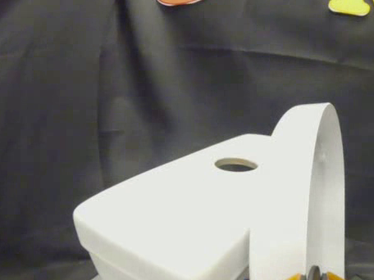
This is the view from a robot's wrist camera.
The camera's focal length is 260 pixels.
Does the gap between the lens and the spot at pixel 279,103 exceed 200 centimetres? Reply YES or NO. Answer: NO.
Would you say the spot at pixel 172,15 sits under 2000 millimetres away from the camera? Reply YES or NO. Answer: YES.
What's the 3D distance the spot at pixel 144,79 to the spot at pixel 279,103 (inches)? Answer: 21.8 inches.
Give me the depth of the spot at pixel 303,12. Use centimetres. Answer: 71.4 centimetres.
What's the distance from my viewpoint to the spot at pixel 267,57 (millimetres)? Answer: 813 millimetres.
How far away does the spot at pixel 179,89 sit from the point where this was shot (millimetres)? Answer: 991 millimetres.
